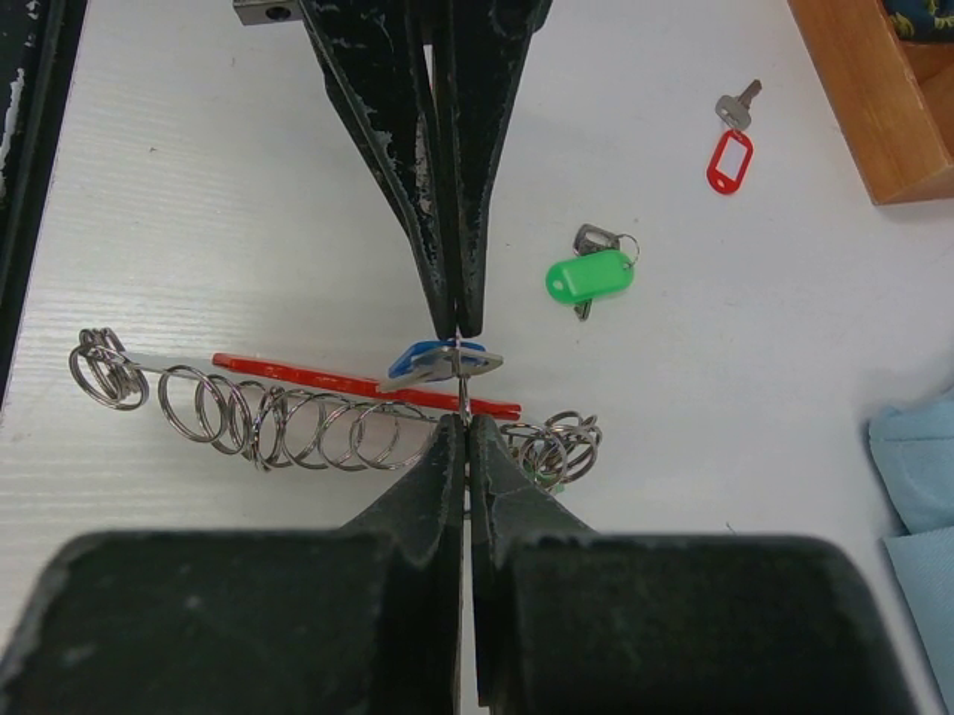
For it to be horizontally centred in the picture, the red-tagged key at 731,163 would have to travel to the left.
Horizontal move in the image needed to bring the green-tagged key at 582,279 to the red-tagged key at 731,163: right.
Along the image's vertical axis, the green-tagged key at 582,279 is displaced from the red-tagged key at 731,163 in this direction: down.
